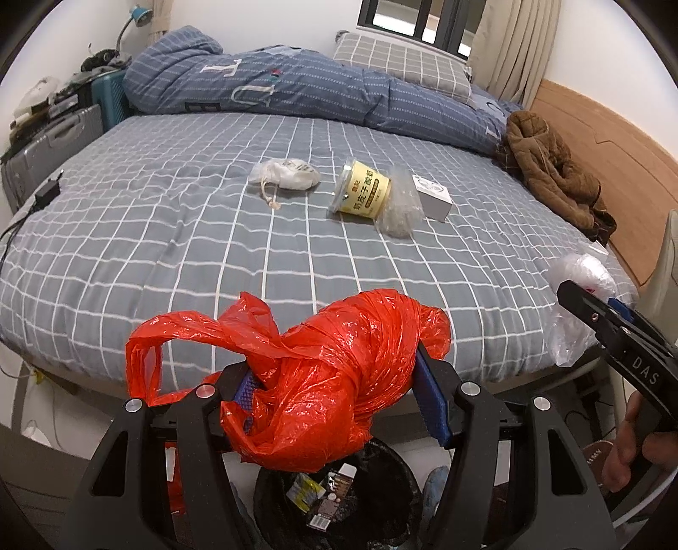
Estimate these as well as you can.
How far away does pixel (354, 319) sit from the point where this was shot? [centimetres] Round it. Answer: Close to 9 centimetres.
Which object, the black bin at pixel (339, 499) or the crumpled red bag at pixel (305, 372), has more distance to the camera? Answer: I think the black bin.
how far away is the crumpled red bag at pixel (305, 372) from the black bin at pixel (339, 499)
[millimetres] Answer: About 569 millimetres apart.
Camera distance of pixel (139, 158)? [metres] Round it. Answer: It's roughly 0.42 metres from the lens.
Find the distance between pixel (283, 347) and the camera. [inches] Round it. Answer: Roughly 3 inches.
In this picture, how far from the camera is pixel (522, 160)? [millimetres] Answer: Maybe 743 millimetres.
